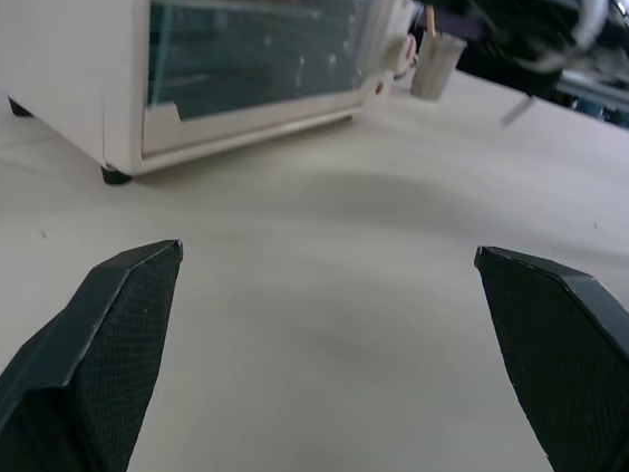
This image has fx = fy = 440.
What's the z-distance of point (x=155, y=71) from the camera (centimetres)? 25.5 cm
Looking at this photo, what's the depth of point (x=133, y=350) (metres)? 0.072 m
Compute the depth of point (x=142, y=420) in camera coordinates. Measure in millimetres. 77 mm
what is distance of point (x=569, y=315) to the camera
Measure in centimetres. 7.2 cm
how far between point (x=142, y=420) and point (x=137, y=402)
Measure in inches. 0.2 in
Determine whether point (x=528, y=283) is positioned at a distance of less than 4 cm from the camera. No
